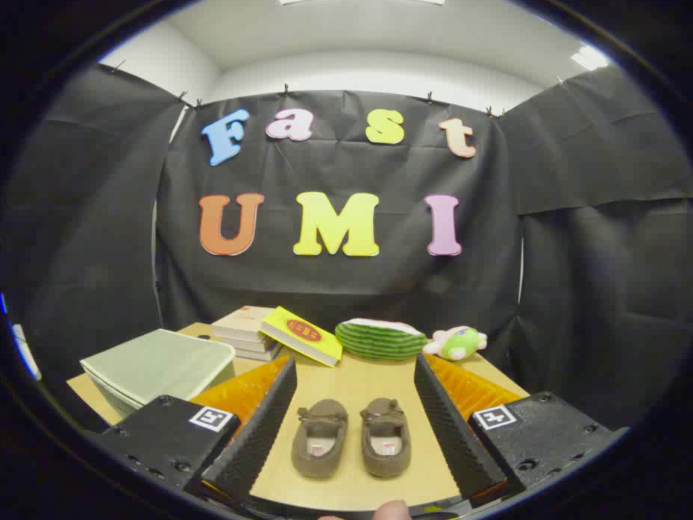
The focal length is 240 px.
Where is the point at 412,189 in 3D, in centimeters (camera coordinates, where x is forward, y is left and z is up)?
(99.6, -28.9, 36.1)

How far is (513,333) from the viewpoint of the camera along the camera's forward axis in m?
0.958

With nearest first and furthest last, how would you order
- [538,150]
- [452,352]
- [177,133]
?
[452,352] → [538,150] → [177,133]

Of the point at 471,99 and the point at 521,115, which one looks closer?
the point at 521,115

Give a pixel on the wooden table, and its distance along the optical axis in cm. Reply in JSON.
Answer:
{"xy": [354, 377], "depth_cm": 61.0}

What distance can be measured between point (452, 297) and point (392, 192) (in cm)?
59.9

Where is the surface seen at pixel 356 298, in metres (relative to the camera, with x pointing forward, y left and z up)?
(0.990, -0.043, -0.181)

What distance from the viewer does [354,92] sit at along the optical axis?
0.994m

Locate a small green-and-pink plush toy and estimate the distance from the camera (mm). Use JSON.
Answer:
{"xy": [458, 342], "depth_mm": 618}

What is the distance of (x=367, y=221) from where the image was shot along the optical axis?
1001mm

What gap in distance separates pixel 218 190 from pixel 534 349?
1743 millimetres

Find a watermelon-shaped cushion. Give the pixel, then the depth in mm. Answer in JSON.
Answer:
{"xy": [381, 339], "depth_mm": 677}

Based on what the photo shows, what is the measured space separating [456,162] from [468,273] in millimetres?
619

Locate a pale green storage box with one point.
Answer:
[160,367]

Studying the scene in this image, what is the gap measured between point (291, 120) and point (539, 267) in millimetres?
1451

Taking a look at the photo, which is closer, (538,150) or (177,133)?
(538,150)

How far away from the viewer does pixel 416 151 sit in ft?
3.274

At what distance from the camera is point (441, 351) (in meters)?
0.642

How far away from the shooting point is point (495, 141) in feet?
3.177

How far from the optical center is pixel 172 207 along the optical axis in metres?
0.910

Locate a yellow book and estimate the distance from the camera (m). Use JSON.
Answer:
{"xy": [302, 336], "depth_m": 0.692}

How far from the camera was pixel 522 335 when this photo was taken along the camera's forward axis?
89.4cm
